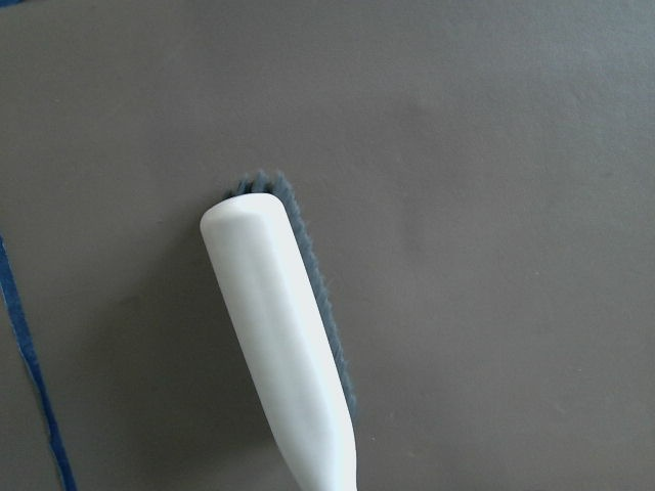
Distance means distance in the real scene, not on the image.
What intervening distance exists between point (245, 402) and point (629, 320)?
0.752ft

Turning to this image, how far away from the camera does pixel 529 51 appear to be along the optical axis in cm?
23.9

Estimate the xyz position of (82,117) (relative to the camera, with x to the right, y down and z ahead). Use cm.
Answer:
(-13.4, -6.9, 25.8)

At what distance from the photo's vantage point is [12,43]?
0.252 metres

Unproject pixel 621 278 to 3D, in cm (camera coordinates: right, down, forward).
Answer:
(16.2, 1.9, 26.2)

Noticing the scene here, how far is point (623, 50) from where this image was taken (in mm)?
237

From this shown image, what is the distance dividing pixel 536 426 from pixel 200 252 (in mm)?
225

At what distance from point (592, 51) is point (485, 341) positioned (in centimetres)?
16.3

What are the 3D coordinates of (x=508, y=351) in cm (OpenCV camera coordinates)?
(10.4, 6.2, 27.4)

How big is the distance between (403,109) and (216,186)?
0.359ft

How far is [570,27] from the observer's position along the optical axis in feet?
0.773

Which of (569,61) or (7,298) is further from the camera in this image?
(7,298)

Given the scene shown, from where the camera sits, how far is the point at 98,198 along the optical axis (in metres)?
0.268

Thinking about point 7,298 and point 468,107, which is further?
point 7,298

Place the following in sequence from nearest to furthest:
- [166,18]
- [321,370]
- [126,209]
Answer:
[321,370] → [166,18] → [126,209]

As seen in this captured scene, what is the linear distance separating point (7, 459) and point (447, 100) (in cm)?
35.4

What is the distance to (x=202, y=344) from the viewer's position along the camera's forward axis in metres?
0.284

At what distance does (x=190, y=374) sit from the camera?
0.947 feet

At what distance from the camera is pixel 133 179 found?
0.867ft

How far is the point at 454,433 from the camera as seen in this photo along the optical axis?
11.32 inches

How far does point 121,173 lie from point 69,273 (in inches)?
2.74

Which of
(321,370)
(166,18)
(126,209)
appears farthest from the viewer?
(126,209)

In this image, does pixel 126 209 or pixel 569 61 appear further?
pixel 126 209
